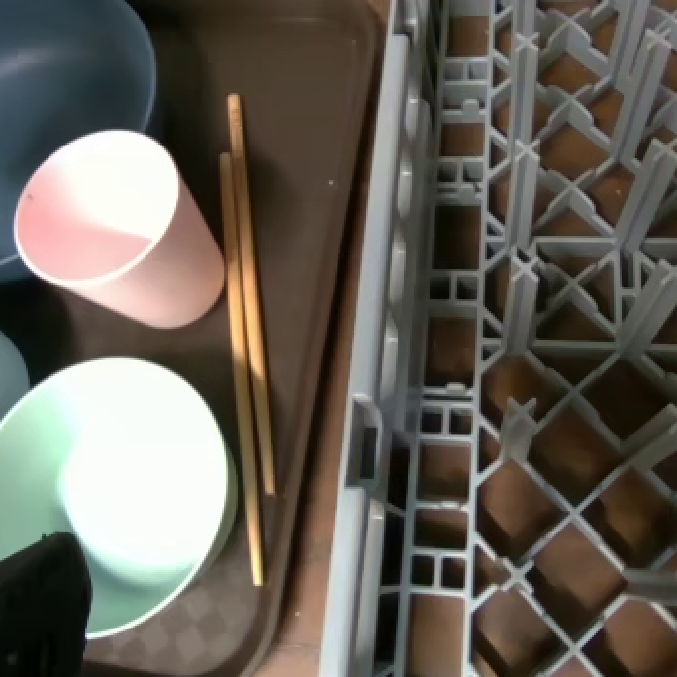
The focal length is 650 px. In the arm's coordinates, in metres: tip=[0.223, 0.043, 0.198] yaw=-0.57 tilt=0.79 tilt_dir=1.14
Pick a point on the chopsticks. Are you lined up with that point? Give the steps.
Chopsticks: pixel (240, 297)
Where the gripper would land, going straight down: (457, 590)
Offset right in the picture ≈ -0.111 m
Offset up in the picture ≈ 0.145 m
Picture right, in the arm's axes = (cos(yaw), sin(yaw)) = (cos(-0.57), sin(-0.57)) = (0.842, -0.540)
Picture up, in the arm's axes = (-sin(yaw), cos(yaw)) = (0.540, 0.842)
Move = offset right × picture right + offset up × picture up = -0.111 × (0.842, -0.540) + 0.145 × (0.540, 0.842) = (-0.015, 0.182) m
Goal = tip + move = (0.223, 0.043) + (-0.015, 0.182) = (0.208, 0.225) m
Distance to move = √((-0.015)² + 0.182²) = 0.183 m
Lined up (within 0.02 m)? 0.183 ≥ 0.02, so no
